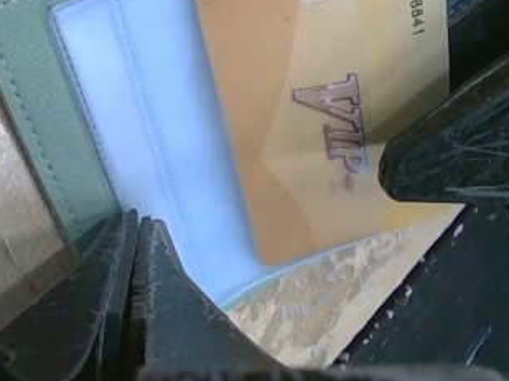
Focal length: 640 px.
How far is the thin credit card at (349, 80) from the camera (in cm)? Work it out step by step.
Actual size ≈ 5.2 cm
Edges: (224, 111), (446, 57)
Apparent size = sqrt((446 - 224)^2 + (111 - 57)^2) = 228 px
Distance = focal length * actual size / apparent size = 640 * 5.2 / 228 = 14.6 cm
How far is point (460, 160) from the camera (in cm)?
13.2
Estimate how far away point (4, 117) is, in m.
0.131
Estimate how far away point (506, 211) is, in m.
0.304
